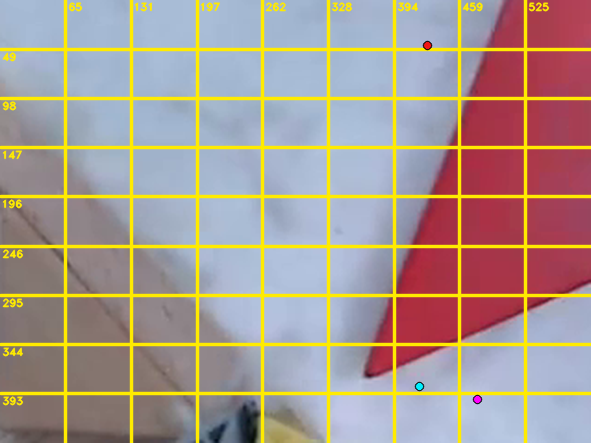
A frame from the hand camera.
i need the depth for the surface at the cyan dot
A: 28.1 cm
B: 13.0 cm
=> B
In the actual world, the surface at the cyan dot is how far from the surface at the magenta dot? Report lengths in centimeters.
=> 0.9 cm
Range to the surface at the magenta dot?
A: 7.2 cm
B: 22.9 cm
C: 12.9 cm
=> C
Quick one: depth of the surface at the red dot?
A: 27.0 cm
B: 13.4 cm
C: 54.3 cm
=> B
